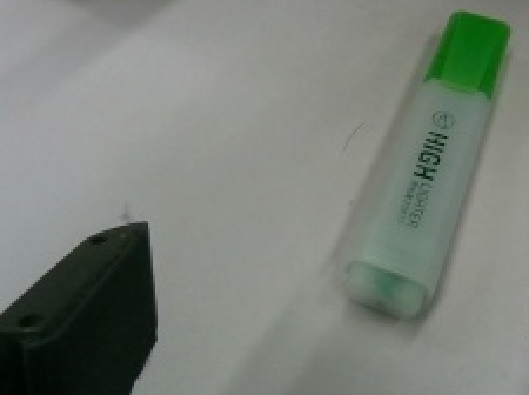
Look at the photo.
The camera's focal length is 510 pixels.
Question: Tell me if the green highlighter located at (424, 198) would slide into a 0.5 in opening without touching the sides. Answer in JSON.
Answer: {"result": false}

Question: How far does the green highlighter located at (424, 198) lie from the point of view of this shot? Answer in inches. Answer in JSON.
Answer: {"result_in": 5.7}

